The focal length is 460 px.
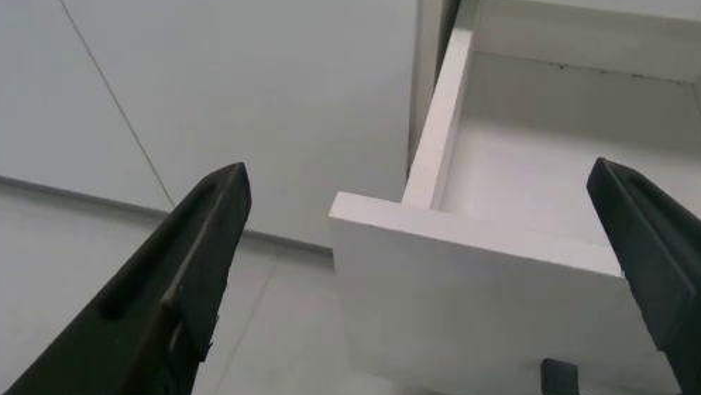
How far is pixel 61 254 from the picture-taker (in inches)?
33.54

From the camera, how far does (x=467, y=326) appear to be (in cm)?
27.0

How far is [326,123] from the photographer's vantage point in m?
0.512

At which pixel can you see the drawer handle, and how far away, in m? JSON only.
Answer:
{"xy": [559, 381], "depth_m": 0.261}

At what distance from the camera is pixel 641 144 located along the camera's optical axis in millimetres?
482

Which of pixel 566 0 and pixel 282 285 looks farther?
pixel 282 285

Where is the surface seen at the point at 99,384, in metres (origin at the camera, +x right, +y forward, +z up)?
(-0.036, 0.068, -0.027)

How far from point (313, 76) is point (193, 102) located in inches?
6.45

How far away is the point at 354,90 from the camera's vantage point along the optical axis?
0.467 m

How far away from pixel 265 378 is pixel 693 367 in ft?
2.173

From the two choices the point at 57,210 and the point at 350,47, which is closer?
the point at 350,47

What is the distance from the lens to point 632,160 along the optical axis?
0.468m

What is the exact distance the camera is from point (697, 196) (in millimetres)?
436

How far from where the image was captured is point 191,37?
0.479 m

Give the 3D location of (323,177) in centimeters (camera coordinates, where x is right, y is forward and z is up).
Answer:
(-3.4, 57.8, 2.6)

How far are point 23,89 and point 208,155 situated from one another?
0.253 m

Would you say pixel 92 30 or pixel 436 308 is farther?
pixel 92 30
